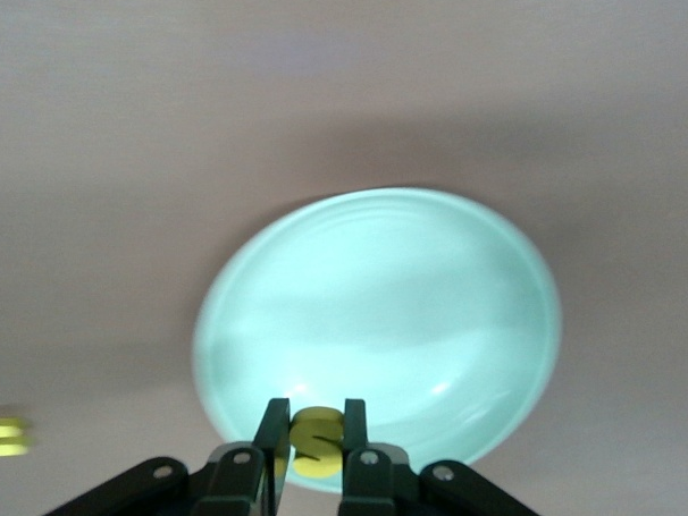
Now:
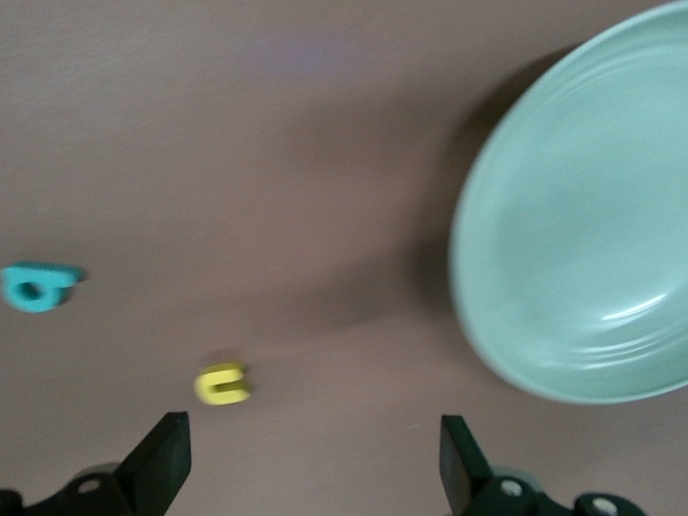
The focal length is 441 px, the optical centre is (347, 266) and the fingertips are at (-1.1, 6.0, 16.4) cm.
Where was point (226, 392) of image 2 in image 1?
[2, 446]
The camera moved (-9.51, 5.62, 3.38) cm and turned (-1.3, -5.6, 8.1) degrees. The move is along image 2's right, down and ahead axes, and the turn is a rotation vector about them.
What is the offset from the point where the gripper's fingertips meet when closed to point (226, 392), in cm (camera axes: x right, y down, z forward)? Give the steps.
Same point in image 1: (2, 446)
Lens distortion: small
Without the rotation = (2, 446) rotated by (1.3, 5.6, -8.1) degrees = (95, 464)
Parallax in x = 95 - 226 = -131 px
Pixels from centre = 95 - 347 = -252 px
Depth = (focal length · move right - pixels from centre · move ahead) / parallax = (441 · (-9.51) - (-252) · 3.38) / (-131) = (-4193.91 - (-851.76)) / (-131) = -3342.15 / (-131) = 25.5 cm
Right of the camera = (x - centre x) · depth / focal length = (226 - 347) · 25.5 / 441 = -7.0 cm
Down from the camera = (y - centre y) · depth / focal length = (392 - 266) · 25.5 / 441 = 7.3 cm
Offset = (right, down, depth) - fingertips = (-7.0, 7.3, 25.5) - (-1.1, 6.0, 16.4) = (-5.9, 1.3, 9.1) cm
Would the fingertips close on that exact spot? no
